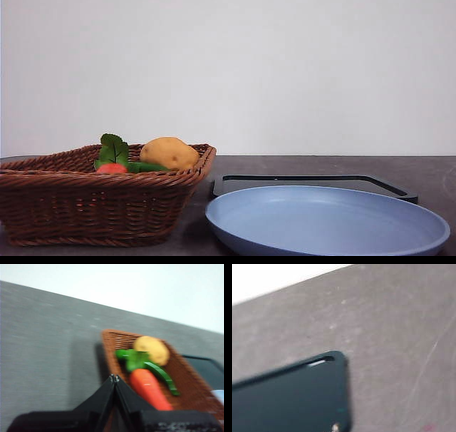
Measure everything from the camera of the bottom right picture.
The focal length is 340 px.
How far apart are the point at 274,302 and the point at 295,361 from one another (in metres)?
0.28

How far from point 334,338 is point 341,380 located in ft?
0.39

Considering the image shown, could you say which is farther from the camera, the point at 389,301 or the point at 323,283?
the point at 323,283

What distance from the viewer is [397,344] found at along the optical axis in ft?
1.34

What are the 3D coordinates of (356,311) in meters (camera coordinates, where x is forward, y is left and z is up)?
(0.526, -0.019, 0.055)

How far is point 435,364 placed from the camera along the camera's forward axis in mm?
352

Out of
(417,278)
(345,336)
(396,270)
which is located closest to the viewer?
(345,336)

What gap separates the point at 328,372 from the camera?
1.299ft

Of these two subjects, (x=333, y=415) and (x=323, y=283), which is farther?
(x=323, y=283)

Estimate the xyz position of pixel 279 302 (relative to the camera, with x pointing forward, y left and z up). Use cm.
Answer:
(69.3, 13.1, 9.3)

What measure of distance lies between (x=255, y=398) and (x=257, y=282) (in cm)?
42.2

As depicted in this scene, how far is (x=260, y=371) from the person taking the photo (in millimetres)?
462

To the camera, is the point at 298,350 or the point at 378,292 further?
the point at 378,292

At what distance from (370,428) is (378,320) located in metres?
0.20

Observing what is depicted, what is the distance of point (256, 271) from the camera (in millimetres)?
747

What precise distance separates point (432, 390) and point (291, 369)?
186mm

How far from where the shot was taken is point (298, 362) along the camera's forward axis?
437 millimetres

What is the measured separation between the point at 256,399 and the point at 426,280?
0.31 m

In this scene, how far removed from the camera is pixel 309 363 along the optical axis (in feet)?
1.41

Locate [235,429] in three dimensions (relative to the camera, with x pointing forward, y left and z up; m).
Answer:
(0.359, 0.117, -0.088)

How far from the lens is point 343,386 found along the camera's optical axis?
1.180ft

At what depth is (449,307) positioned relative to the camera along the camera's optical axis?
17.36 inches

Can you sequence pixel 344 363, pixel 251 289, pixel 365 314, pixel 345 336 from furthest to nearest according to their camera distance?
pixel 251 289
pixel 365 314
pixel 345 336
pixel 344 363
